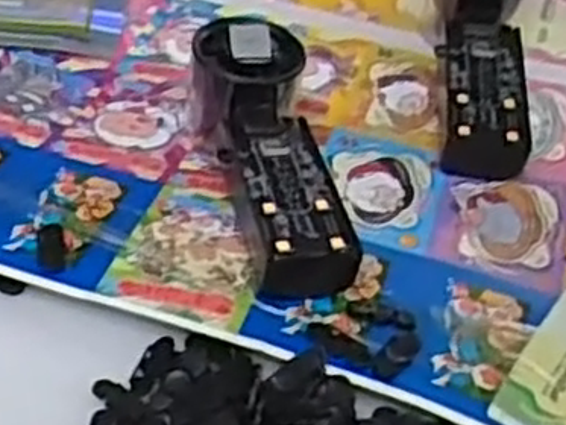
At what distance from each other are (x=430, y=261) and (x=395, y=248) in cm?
2.0

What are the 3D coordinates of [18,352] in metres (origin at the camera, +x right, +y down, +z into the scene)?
(-0.111, 0.059, 0.419)

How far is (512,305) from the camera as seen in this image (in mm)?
473

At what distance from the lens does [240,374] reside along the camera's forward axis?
414mm

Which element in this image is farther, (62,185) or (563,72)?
(563,72)

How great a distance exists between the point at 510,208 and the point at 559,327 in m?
0.10

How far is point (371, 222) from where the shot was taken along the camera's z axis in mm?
514

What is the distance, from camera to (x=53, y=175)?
502mm

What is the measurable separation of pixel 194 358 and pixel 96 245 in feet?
0.26

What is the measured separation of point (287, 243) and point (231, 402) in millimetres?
77

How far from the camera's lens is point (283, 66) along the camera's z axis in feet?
1.72

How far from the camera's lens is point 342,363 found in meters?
0.42

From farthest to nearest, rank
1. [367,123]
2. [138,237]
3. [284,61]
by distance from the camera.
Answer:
1. [367,123]
2. [284,61]
3. [138,237]

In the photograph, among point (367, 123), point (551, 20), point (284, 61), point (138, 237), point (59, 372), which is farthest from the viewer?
point (551, 20)

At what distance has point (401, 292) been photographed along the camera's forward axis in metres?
0.47

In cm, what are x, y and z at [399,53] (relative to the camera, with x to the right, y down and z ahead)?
(7.1, -9.7, 64.2)

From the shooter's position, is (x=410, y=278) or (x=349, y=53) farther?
(x=349, y=53)

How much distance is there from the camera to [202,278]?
0.46 metres

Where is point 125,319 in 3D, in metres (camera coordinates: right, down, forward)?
(-0.068, 0.046, 0.433)

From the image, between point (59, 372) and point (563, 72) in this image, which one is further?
point (563, 72)

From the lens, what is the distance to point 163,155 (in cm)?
53.5

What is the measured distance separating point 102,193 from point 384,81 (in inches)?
8.02

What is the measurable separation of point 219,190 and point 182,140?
0.05 metres
